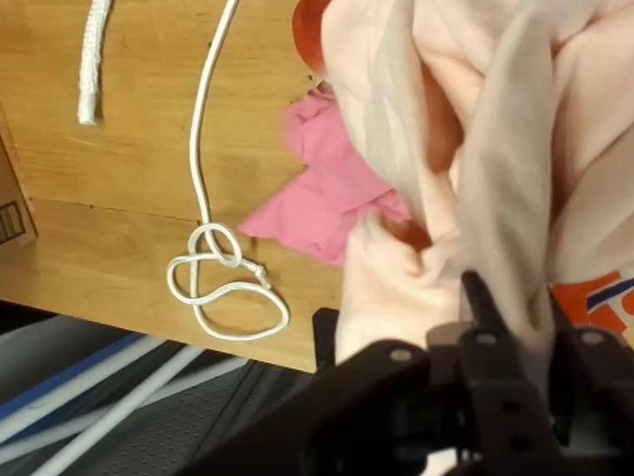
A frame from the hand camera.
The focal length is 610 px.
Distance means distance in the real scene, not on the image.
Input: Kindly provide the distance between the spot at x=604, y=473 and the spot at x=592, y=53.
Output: 10.8 centimetres
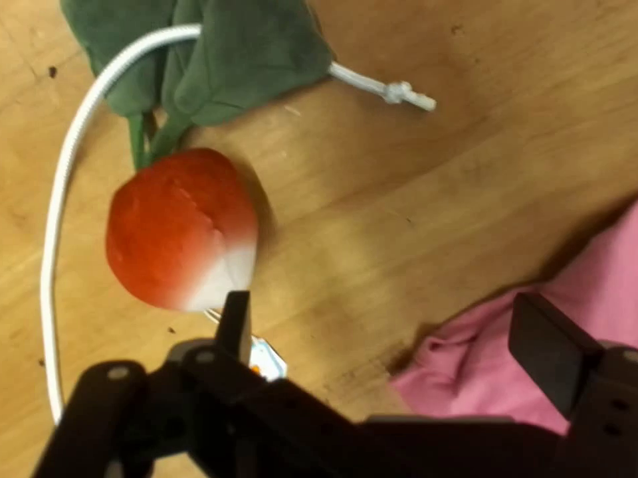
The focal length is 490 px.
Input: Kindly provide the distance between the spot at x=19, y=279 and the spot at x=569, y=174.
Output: 32.6 centimetres
